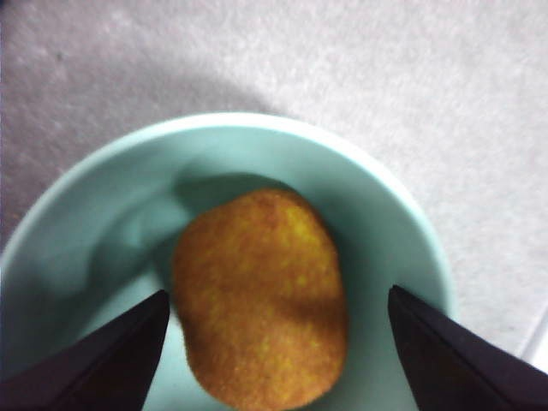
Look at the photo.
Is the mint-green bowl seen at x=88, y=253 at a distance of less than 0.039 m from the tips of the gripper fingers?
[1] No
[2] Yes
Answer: [1] No
